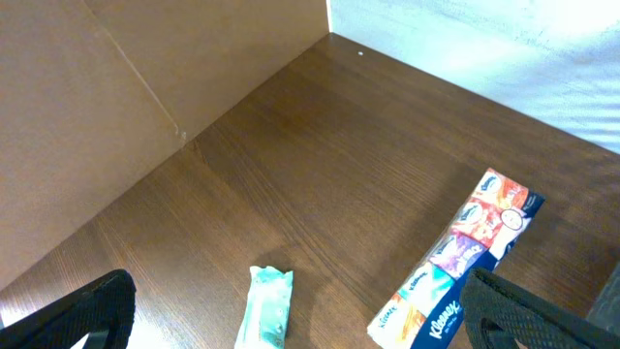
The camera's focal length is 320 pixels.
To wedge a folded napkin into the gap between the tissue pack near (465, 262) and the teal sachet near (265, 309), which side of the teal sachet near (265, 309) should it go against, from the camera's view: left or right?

right

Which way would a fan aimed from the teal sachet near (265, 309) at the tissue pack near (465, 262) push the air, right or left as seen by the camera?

right

